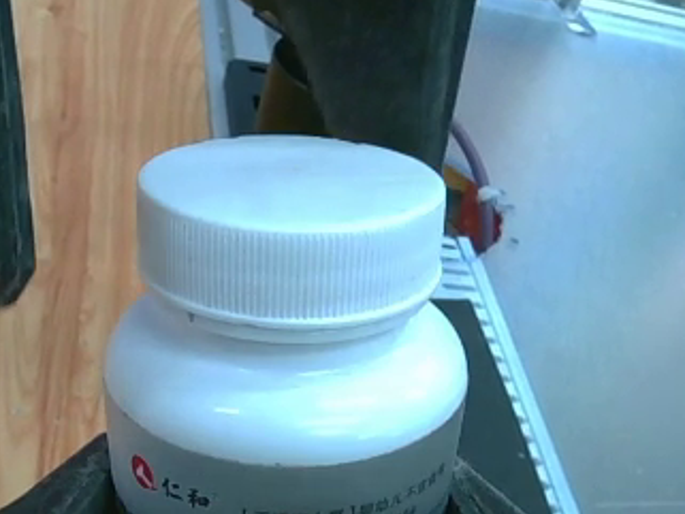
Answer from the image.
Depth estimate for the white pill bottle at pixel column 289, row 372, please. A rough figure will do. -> 0.10 metres.
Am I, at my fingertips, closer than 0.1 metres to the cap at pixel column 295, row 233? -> yes
